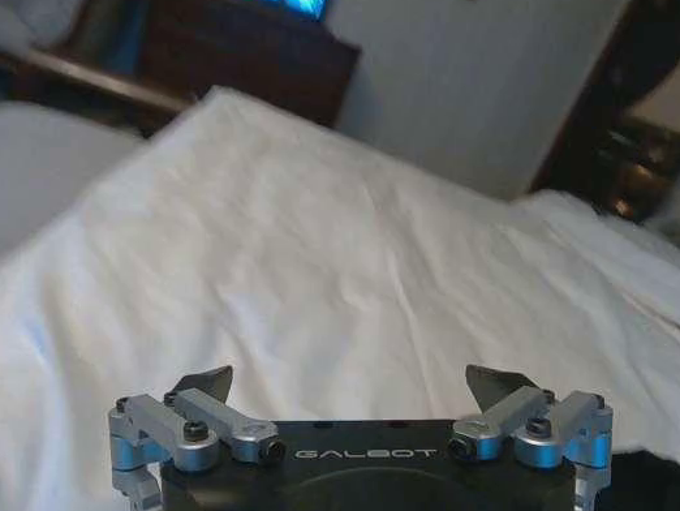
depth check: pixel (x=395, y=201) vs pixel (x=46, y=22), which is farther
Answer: The farther one is pixel (x=46, y=22).
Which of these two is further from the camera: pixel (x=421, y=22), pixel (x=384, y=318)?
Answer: Pixel (x=421, y=22).
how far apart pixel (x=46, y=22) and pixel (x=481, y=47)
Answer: It comes to 2.53 meters.
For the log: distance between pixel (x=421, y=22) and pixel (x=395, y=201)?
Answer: That's roughly 2.58 meters.
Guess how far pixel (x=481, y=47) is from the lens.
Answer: The camera is 3.35 meters from pixel (x=481, y=47).
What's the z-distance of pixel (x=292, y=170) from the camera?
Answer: It's 1.01 meters away.
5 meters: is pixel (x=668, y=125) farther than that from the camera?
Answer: no
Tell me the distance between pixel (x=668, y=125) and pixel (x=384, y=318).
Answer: Close to 2.20 meters.
